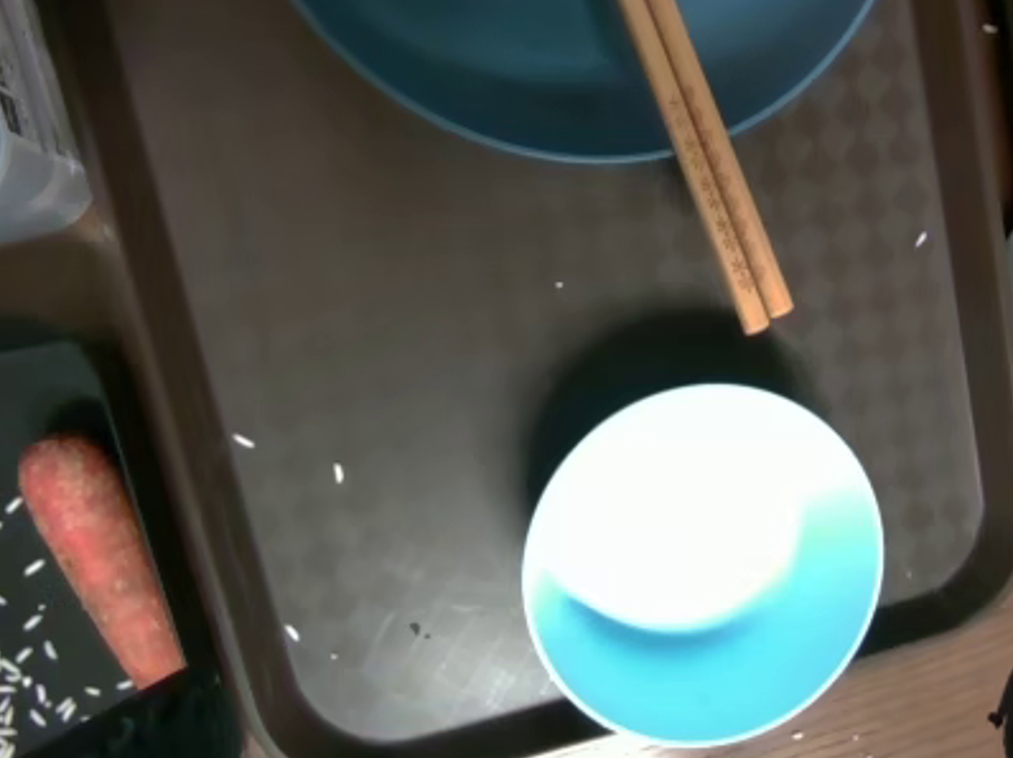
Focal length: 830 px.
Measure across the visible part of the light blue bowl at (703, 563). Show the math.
Real size ≈ 12.0 cm
Edge pixels: (702, 385), (702, 746)
Size in pixels = 746 − 385 = 361 px
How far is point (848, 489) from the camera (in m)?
0.277
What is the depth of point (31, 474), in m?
0.246
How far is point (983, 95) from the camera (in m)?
0.305
